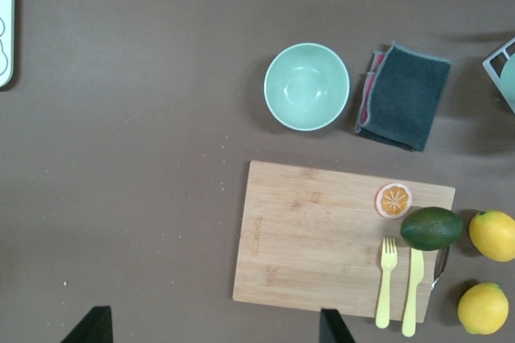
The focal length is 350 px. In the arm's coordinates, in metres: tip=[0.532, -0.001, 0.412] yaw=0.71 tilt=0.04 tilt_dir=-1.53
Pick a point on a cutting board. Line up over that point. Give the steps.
Cutting board: pixel (331, 237)
Going straight down, the gripper lands at: (240, 187)
Error right in the picture ~ 0.147 m
Error up in the picture ~ -0.083 m
Picture right, in the arm's axes = (cos(yaw), sin(yaw)) = (cos(0.71), sin(0.71)) = (0.758, 0.652)
Picture up, in the arm's axes = (-sin(yaw), cos(yaw)) = (-0.652, 0.758)
Move = error right * picture right + error up * picture up = 0.147 * (0.758, 0.652) + (-0.083) * (-0.652, 0.758) = (0.166, 0.033) m
New position = tip + move = (0.532, -0.001) + (0.166, 0.033) = (0.698, 0.032) m
Distance to move = sqrt(0.166**2 + 0.033**2) = 0.169 m
Lined up before the move (within 0.02 m)? 0.169 >= 0.02, so no
